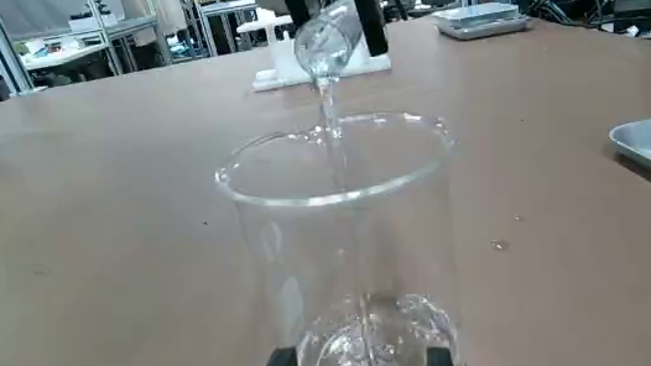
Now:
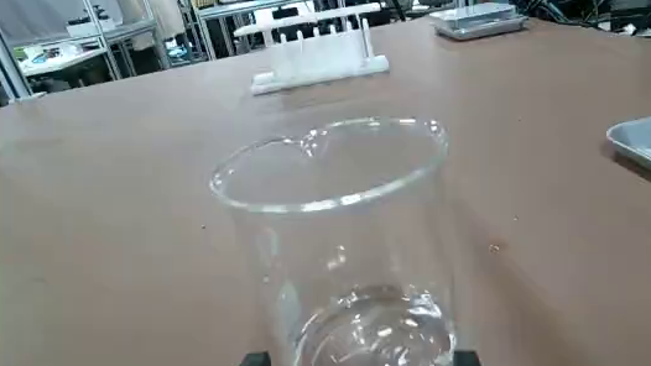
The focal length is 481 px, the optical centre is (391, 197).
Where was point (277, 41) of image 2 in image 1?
[280, 38]
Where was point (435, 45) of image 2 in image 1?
[437, 44]
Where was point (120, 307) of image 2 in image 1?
[121, 301]
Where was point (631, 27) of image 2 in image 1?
[635, 29]
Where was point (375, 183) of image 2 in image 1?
[380, 179]
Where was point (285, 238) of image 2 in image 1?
[289, 233]
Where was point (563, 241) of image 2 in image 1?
[566, 241]
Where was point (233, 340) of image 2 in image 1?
[234, 335]
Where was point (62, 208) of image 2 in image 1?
[63, 202]
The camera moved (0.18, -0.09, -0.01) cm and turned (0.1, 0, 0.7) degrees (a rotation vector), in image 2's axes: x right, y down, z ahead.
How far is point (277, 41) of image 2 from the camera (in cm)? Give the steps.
Same point in image 1: (280, 38)
Lens distortion: small
Corrected for the turn = (280, 38) rotated by (-0.1, 0, -0.7) degrees = (278, 40)
Disparity in x = 278 − 277 = 1 px, too small to triangulate
Depth ≈ 78.0 cm
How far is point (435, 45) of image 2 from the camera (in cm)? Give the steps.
Same point in image 1: (437, 44)
Lens distortion: small
Corrected for the turn = (437, 44) rotated by (-0.1, 0, -0.7) degrees = (435, 44)
Disparity in y = 44 − 45 = -1 px, too small to triangulate
Depth ≈ 90.1 cm
